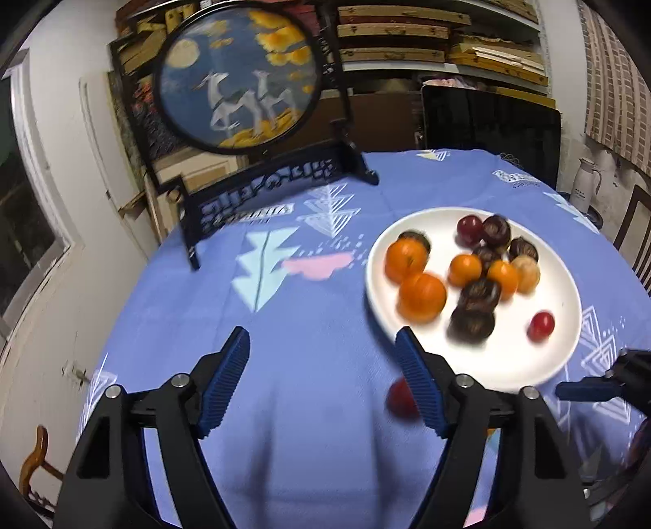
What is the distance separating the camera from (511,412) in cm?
5.4

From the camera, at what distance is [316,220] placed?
40.2 cm

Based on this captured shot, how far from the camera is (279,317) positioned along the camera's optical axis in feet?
0.867

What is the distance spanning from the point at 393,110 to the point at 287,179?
34.22 inches

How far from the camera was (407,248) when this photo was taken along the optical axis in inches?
9.43

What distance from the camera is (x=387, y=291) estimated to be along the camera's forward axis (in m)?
0.242

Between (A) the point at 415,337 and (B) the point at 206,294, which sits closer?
(A) the point at 415,337

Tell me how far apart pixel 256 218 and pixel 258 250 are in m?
0.106

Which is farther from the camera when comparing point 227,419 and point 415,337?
point 227,419

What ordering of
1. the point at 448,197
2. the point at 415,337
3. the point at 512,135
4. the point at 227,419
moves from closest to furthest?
the point at 415,337, the point at 227,419, the point at 448,197, the point at 512,135

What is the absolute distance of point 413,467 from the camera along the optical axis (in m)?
0.131

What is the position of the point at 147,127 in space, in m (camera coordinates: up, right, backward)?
(0.218, -0.271, -0.271)

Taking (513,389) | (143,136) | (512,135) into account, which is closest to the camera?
(513,389)

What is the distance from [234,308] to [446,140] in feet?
3.895

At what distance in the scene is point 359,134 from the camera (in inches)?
41.89

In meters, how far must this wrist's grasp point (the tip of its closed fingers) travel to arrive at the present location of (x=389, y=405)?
0.103

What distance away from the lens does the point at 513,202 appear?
35.3cm

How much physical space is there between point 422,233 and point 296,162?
288 mm

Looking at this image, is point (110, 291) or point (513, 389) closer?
point (513, 389)

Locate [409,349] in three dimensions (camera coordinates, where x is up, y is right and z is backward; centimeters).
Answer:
(-3.5, 3.8, -9.8)

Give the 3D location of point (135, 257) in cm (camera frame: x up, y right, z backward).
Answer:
(5.7, -103.6, -110.7)

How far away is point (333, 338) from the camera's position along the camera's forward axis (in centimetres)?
23.3

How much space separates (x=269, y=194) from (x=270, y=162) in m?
0.064

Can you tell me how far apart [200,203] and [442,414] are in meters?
0.440

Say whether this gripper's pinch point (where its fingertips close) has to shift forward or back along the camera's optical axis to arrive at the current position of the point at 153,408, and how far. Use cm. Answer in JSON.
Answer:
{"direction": "back", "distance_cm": 7.1}

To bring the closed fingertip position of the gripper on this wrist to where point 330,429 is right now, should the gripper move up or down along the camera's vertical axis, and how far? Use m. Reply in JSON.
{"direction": "down", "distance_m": 0.092}

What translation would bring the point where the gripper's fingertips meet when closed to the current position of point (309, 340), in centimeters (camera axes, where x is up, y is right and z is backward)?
(-3.6, -1.2, -10.6)
